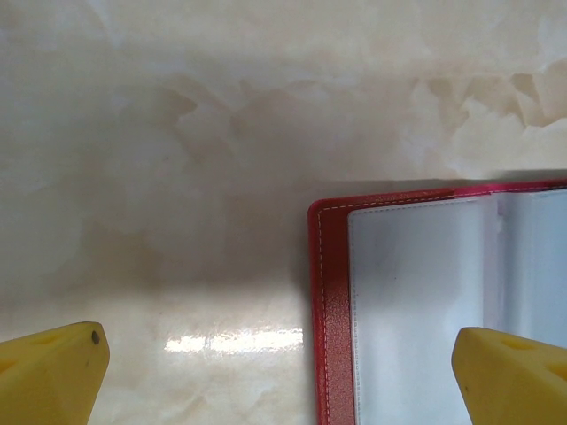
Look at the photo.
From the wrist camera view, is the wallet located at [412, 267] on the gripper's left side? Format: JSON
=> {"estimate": false}
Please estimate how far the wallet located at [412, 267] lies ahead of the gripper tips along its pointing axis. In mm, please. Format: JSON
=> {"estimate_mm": 46}
